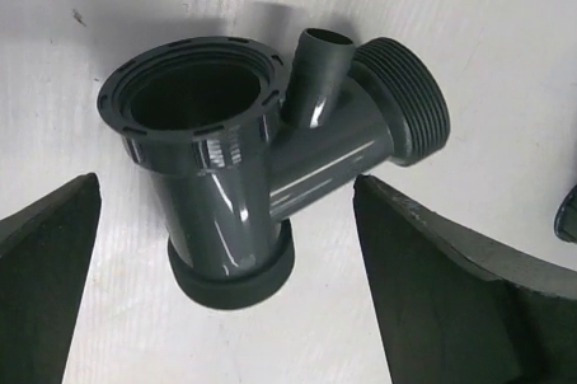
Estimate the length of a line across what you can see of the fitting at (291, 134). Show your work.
Real size ≈ 12.2 cm
Edge pixels: (159, 197), (427, 71)
Apparent size = √((427 − 159)² + (197 − 71)²) = 296 px
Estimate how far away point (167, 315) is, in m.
0.283
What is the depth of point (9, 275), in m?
0.091
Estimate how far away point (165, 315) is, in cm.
28.3
